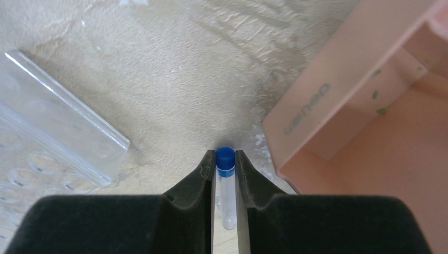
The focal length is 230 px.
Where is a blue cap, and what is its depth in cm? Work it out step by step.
Pixel: (224, 153)
Edge pixels: (225, 147), (225, 177)
Span in the image = 177 - 147 = 30 px
Real span: about 2.0 cm
Depth = focal length * real span / span in the image = 230 * 2.0 / 30 = 15.3 cm
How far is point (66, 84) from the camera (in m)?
0.127
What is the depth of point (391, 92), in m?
0.135
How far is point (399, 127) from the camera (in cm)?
13.2
